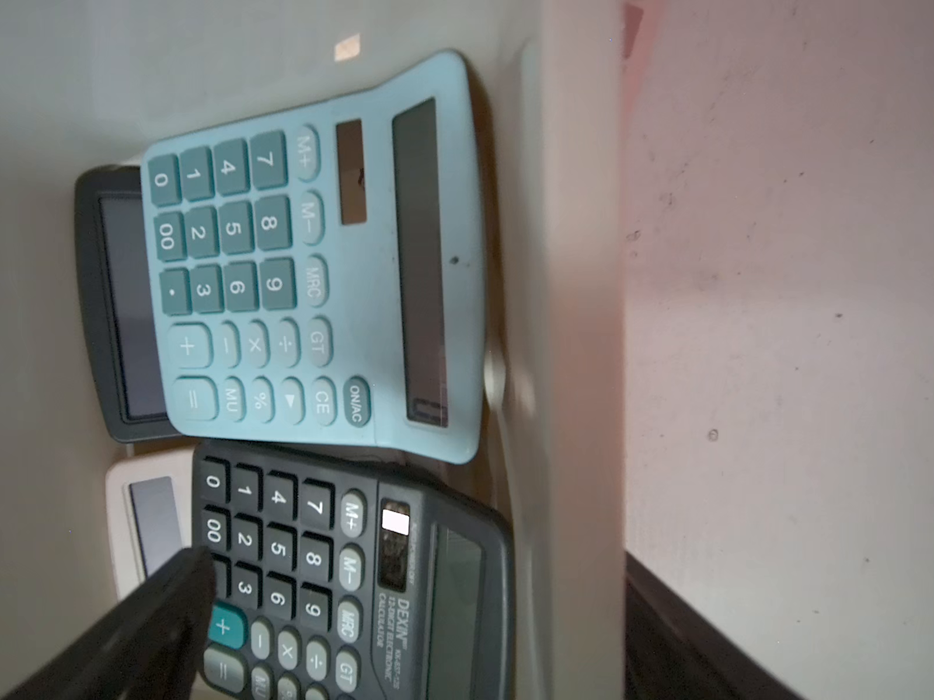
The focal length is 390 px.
Q: Would lifting the light blue calculator at (313,212) straight up in the picture leave it on the right side of the image?
A: no
Q: Right or left: which direction should I push the light blue calculator at (313,212) to widen its gap from the photo's centre line?
A: left
Q: Measuring distance in pixels from the image's bottom edge, which of the light blue calculator at (313,212) or the black calculator at (364,564) is farther?
A: the light blue calculator
Q: In OpenGL-style texture coordinates with v = 0 at the bottom of the image, which has the greater v, the black calculator at (364,564) or the light blue calculator at (313,212)?
A: the light blue calculator
